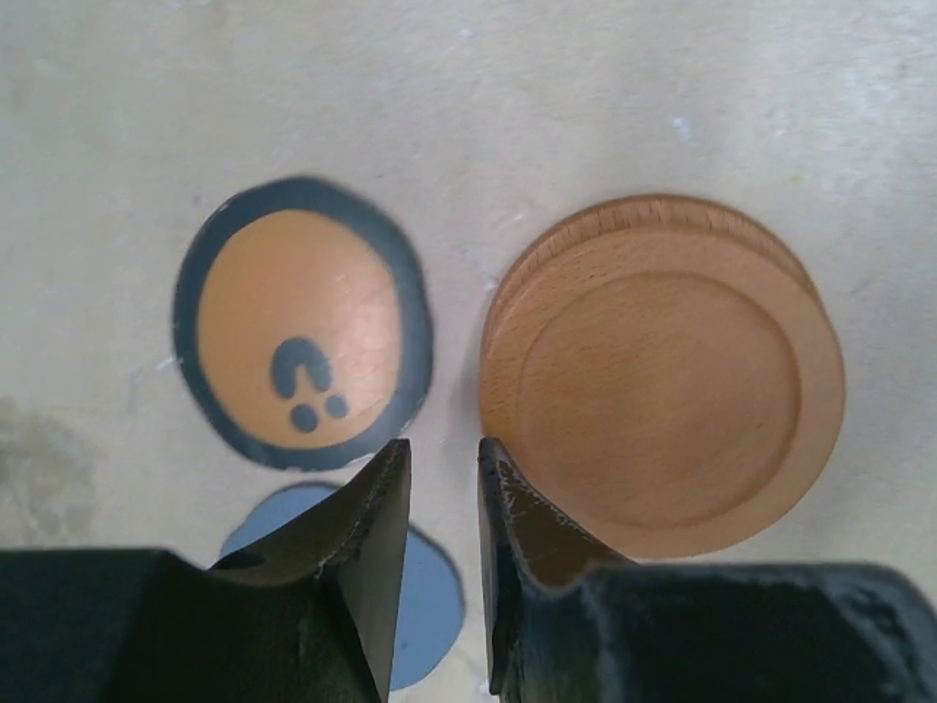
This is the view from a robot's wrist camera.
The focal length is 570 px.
Splitting the photo down the middle, which half would be safe to throw away if the black-rimmed orange coaster at pixel (303, 325) is needed, left or right?
1. left
2. right
2. right
Which image direction, right or left, takes a centred tool toward the black-rimmed orange coaster at pixel (303, 325)?
1. left
2. right
1. left
If the tan-orange wooden coaster at pixel (665, 388) gets towed away from the middle of the image, which side goes first, right or left?
1. left
2. right
2. right
Does the tan-orange wooden coaster at pixel (665, 388) come after or before the image centre in a right-to-left scan?
1. after
2. before
2. before
